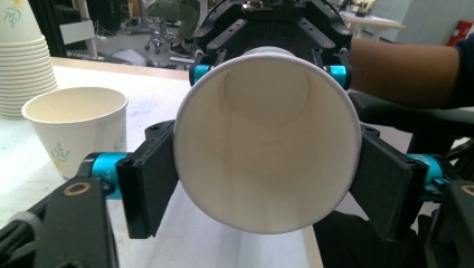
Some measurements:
Q1. How far from the camera would you say the top cup at column 20, row 30 is?
A1. roughly 27.6 cm

Q2. Find the true width of the paper cup at column 267, row 137.
A2. roughly 6.9 cm

Q3. Tell me the distance from the camera to the paper cup at column 267, row 137.
A3. roughly 14.3 cm

